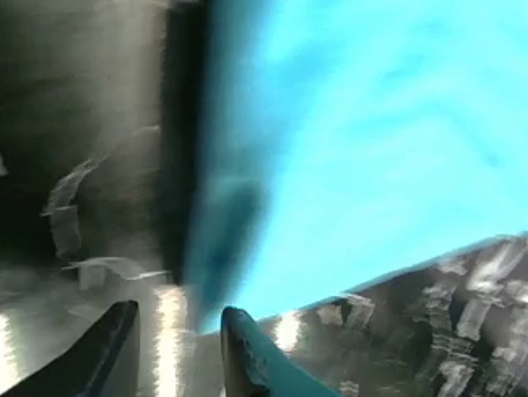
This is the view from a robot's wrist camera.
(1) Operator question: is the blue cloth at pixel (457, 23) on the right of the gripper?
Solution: yes
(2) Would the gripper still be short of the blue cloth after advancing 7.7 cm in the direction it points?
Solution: no
